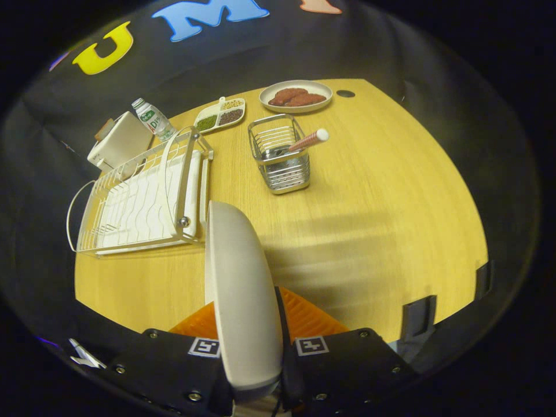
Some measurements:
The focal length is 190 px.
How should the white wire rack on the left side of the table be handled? It should be gripped gently by its wire frame and kept level so that it does not tip or bend.
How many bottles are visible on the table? There is one bottle visible on the table.
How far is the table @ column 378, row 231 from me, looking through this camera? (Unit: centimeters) 25.1
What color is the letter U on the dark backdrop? The letter U on the dark backdrop is yellow.
